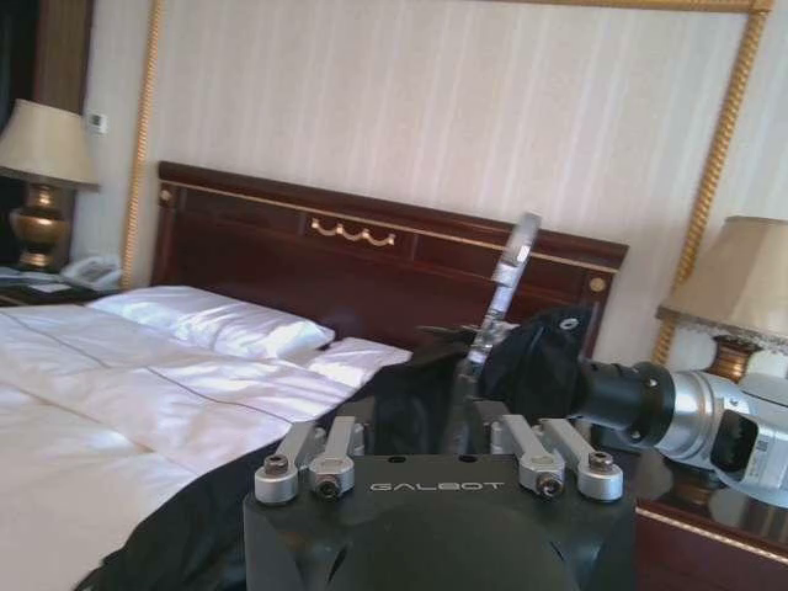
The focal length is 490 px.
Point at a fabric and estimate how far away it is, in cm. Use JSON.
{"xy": [217, 323], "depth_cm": 172.7}
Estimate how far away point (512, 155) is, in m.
1.74
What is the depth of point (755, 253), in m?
1.25
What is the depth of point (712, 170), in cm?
153.8
